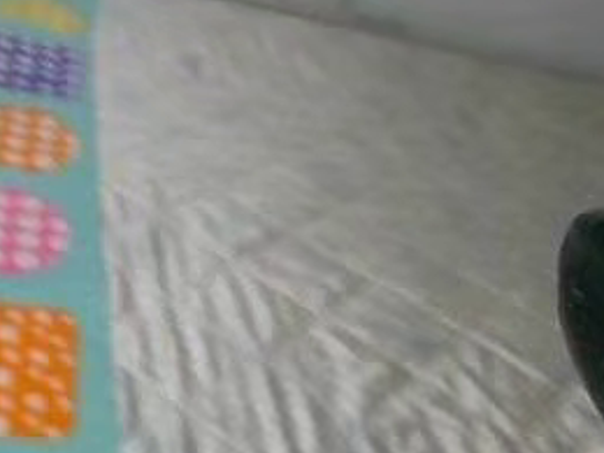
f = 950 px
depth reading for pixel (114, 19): 128 cm.
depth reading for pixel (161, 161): 99 cm.
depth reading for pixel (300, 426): 72 cm.
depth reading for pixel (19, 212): 83 cm.
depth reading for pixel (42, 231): 82 cm.
